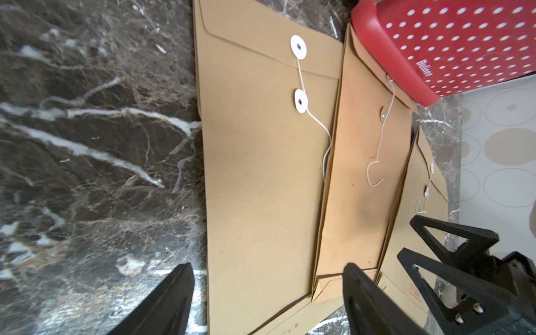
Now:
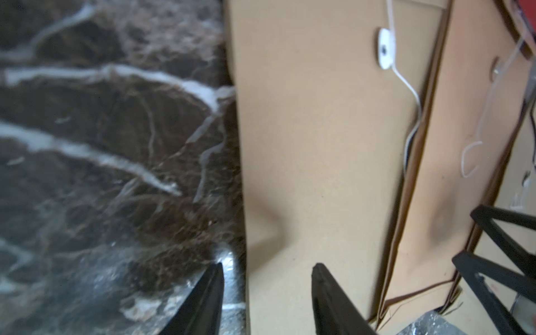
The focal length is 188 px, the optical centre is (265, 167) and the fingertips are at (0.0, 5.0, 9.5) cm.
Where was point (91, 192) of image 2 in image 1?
[107, 182]
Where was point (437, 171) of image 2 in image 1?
[347, 180]
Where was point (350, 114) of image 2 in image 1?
[278, 139]
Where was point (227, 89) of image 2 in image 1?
[196, 123]
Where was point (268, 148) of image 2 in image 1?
[223, 159]
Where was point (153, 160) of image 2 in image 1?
[147, 164]
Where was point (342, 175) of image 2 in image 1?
[275, 178]
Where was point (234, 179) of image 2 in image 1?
[200, 179]
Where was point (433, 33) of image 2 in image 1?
[334, 92]
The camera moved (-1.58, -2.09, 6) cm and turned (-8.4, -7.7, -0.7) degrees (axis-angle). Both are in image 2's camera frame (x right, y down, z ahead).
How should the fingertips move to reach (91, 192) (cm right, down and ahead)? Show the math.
Same point in image 1: (107, 182)
Lens distortion: small
With the camera's turn undone = (107, 182) rotated by (8.4, 7.7, 0.7) degrees = (146, 153)
Shift in x = 146 - 91 = 55 px
Pixels from centre = 146 - 265 = -119 px
Depth = (focal length * move right - pixels from centre * move ahead) / shift = (188 * (-1.58) - (-119) * 6) / 55 = (-297.04 - (-714)) / 55 = 416.96 / 55 = 7.6 cm
Right of the camera = (x - centre x) * depth / focal length = (91 - 265) * 7.6 / 188 = -7.0 cm
Down from the camera = (y - centre y) * depth / focal length = (192 - 167) * 7.6 / 188 = 1.0 cm
Offset = (right, down, depth) - fingertips = (-7.0, 1.0, 7.6) - (0.0, 5.0, 9.5) = (-7.0, -4.0, -1.9) cm
If I closed now, would that point be between the fingertips? no
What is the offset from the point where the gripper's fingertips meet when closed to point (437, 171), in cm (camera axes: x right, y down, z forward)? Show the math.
Same point in image 1: (347, 180)
Lens distortion: small
With the camera's turn undone = (347, 180) rotated by (8.4, 7.7, 0.7) degrees = (379, 154)
Shift in x = 379 - 437 = -58 px
Pixels from centre = 379 - 265 = 114 px
Depth = (focal length * move right - pixels from centre * move ahead) / shift = (188 * (-1.58) - 114 * 6) / (-58) = (-297.04 - 684) / (-58) = -981.04 / (-58) = 16.9 cm
Right of the camera = (x - centre x) * depth / focal length = (437 - 265) * 16.9 / 188 = 15.5 cm
Down from the camera = (y - centre y) * depth / focal length = (171 - 167) * 16.9 / 188 = 0.4 cm
Offset = (right, down, depth) - fingertips = (15.5, 0.4, 16.9) - (0.0, 5.0, 9.5) = (15.5, -4.6, 7.4) cm
If I closed now, would that point be between the fingertips? no
